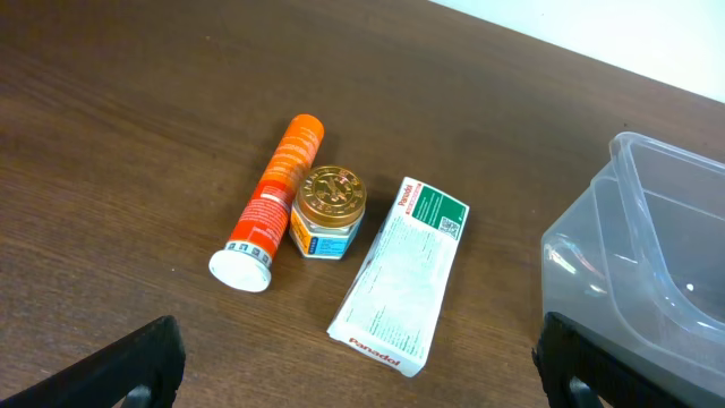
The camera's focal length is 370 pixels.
Question: Could you tell me how far to the left or right the orange bottle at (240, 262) is from the fingers, in metres? A rough figure will do.
Answer: left 0.07 m

Question: How much farther forward along the gripper's pointing direction is the gold-capped jar than the fingertips, in metres? A rough figure will do.
Answer: approx. 0.11 m

Question: What's the approach distance from the fingertips to the orange bottle, in metres? A rough figure will do.
Answer: approx. 0.09 m

Question: how far sideways is the gold-capped jar from the tool tip
In metres, please. A rough figure will do.
Answer: left 0.02 m

